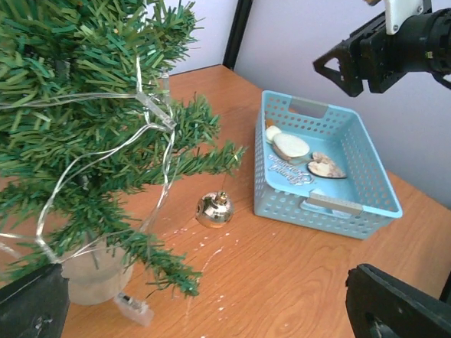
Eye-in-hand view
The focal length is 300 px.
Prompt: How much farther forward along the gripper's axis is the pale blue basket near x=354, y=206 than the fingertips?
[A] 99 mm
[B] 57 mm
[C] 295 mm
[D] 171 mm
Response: C

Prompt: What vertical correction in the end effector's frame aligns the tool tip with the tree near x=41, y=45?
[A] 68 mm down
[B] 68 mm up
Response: B

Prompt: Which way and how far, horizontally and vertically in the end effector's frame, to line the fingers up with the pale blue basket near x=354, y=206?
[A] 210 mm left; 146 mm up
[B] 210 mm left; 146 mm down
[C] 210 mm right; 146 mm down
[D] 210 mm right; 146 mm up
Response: C

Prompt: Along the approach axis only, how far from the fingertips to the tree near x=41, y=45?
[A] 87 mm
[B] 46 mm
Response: A

